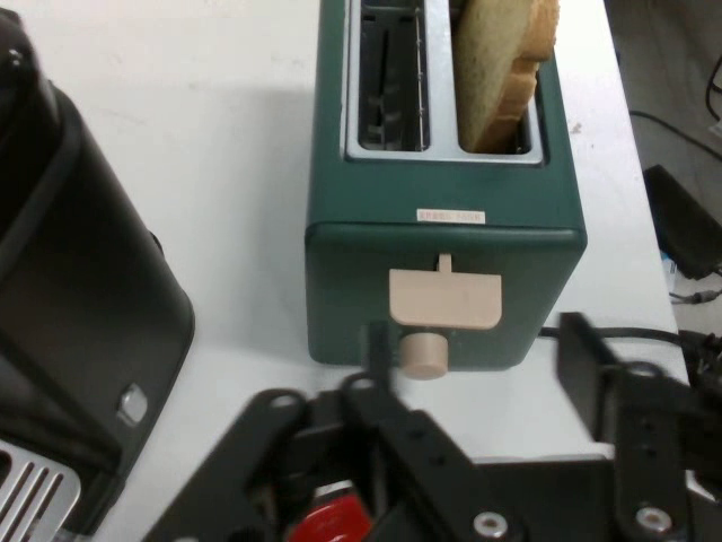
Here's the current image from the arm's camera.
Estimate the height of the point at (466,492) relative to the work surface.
30.0 cm
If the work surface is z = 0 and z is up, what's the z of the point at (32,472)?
2.5 cm
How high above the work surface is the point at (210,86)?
0.0 cm
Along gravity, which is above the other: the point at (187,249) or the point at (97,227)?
the point at (97,227)
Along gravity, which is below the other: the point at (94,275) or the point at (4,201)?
the point at (94,275)
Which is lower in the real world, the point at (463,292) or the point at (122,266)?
the point at (122,266)
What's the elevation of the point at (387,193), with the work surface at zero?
15.9 cm
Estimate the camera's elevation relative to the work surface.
40.3 cm
